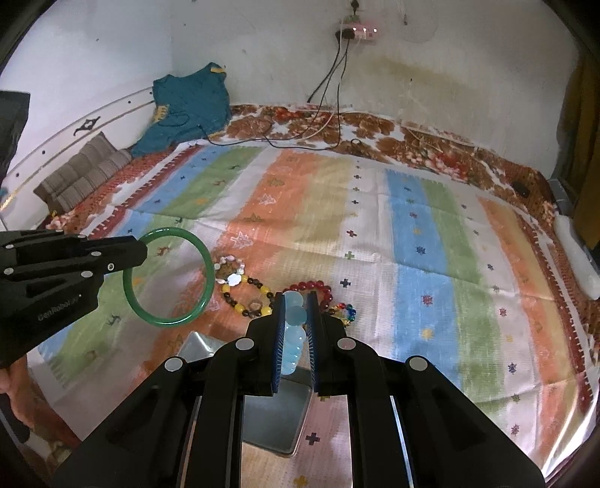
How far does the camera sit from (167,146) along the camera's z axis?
729mm

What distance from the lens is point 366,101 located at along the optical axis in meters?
0.832

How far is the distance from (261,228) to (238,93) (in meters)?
0.925

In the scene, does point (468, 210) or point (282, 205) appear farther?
point (468, 210)

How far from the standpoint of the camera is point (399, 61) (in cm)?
65.1

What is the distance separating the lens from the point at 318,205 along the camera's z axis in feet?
1.608

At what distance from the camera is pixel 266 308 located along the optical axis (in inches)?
12.30

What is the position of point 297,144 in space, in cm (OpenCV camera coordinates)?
(-0.4, -33.8, 72.6)

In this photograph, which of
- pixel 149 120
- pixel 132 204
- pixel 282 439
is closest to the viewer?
pixel 282 439

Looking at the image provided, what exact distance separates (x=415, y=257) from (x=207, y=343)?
37.0cm

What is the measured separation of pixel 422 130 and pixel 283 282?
88.3cm

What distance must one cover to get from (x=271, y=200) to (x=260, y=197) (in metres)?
0.029

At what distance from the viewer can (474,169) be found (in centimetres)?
67.1

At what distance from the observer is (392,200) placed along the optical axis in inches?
20.49

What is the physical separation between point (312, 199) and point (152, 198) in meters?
0.411

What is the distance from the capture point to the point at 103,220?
43.6 centimetres

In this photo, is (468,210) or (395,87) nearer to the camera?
(468,210)

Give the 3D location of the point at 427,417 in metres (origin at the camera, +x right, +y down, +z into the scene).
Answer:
(0.033, 0.045, 0.040)

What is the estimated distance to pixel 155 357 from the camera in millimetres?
235

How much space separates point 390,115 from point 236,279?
93.5 centimetres

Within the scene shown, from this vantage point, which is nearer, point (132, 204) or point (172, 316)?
point (172, 316)

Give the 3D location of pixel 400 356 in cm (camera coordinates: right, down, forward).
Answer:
(13.7, 15.1, 26.5)

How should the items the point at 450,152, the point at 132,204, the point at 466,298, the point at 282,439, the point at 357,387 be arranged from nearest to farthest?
the point at 357,387, the point at 282,439, the point at 466,298, the point at 132,204, the point at 450,152
